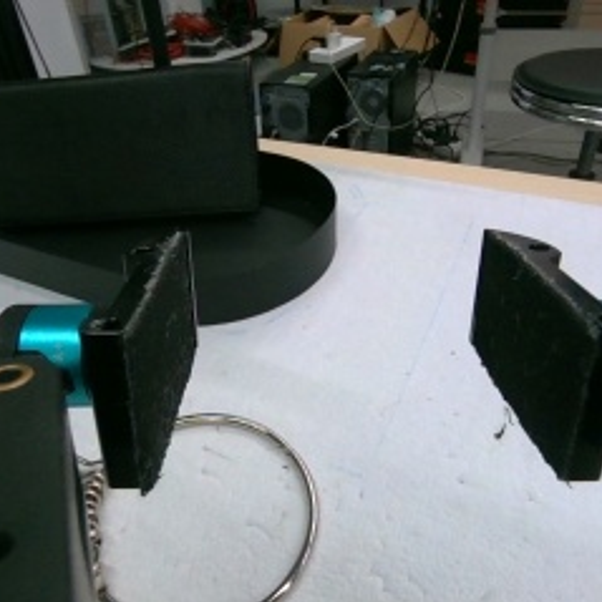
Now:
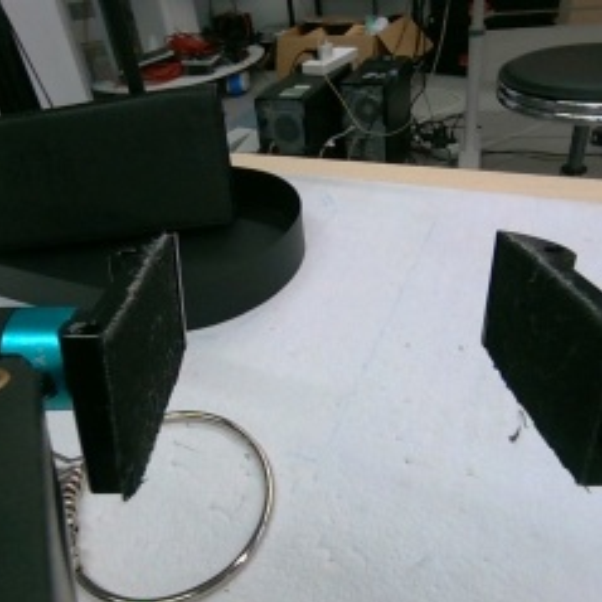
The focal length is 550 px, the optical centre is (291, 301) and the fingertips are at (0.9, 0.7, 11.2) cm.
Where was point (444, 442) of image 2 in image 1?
[500, 461]
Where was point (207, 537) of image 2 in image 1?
[245, 558]
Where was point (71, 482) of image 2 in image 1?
[93, 488]
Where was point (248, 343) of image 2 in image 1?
[280, 342]
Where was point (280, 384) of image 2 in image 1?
[318, 388]
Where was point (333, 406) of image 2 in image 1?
[377, 416]
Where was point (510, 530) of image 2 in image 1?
[579, 565]
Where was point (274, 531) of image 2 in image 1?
[320, 555]
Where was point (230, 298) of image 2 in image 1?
[258, 292]
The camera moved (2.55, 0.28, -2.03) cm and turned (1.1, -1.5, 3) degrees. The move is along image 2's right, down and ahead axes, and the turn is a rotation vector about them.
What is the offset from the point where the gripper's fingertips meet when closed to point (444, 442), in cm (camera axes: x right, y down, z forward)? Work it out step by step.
In image 1: (500, 461)
Lens distortion: small
Corrected for the turn = (500, 461) rotated by (-1.1, 1.5, -3) degrees = (526, 463)
Parallax in x = 526 - 444 = 82 px
Pixels from centre = 526 - 291 = 235 px
Depth = (focal length · move right - pixels from centre · move ahead) / parallax = (550 · 2.55 - 235 · (-2.03)) / 82 = (1402.5 - (-477.05)) / 82 = 1879.55 / 82 = 22.9 cm
Right of the camera = (x - centre x) · depth / focal length = (444 - 291) · 22.9 / 550 = 6.4 cm
Down from the camera = (y - centre y) · depth / focal length = (442 - 301) · 22.9 / 550 = 5.9 cm
Offset = (right, down, depth) - fingertips = (6.4, 5.9, 22.9) - (0.9, 0.7, 11.2) = (5.5, 5.2, 11.7) cm
Between the fingers? no
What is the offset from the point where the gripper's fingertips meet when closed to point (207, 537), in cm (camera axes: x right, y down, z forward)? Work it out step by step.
In image 1: (245, 558)
Lens distortion: small
Corrected for the turn = (245, 558) rotated by (-1.1, 1.5, -3) degrees = (273, 572)
Parallax in x = 273 - 207 = 66 px
Pixels from centre = 273 - 291 = -18 px
Depth = (focal length · move right - pixels from centre · move ahead) / parallax = (550 · 2.55 - (-18) · (-2.03)) / 66 = (1402.5 - 36.54) / 66 = 1365.96 / 66 = 20.7 cm
Right of the camera = (x - centre x) · depth / focal length = (207 - 291) · 20.7 / 550 = -3.2 cm
Down from the camera = (y - centre y) · depth / focal length = (537 - 301) · 20.7 / 550 = 8.9 cm
Offset = (right, down, depth) - fingertips = (-3.2, 8.9, 20.7) - (0.9, 0.7, 11.2) = (-4.1, 8.2, 9.5) cm
Between the fingers? no
